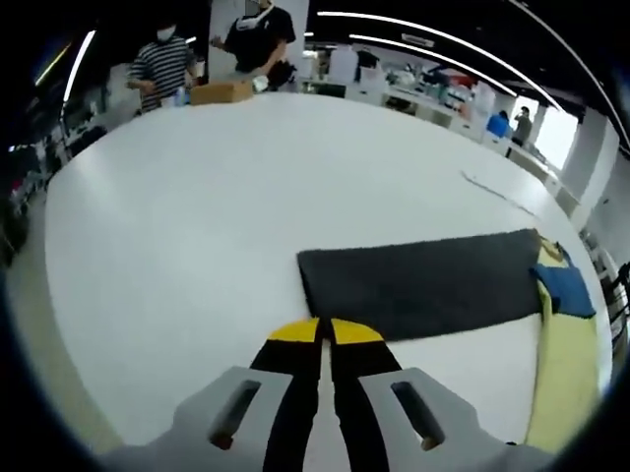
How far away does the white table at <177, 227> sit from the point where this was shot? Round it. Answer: roughly 8 inches
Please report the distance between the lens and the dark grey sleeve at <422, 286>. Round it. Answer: roughly 7 inches
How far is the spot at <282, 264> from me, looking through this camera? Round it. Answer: roughly 7 inches
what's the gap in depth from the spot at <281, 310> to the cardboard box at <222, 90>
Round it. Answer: roughly 20 inches
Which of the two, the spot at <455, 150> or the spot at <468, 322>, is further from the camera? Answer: the spot at <455, 150>
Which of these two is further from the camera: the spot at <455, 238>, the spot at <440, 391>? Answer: the spot at <455, 238>
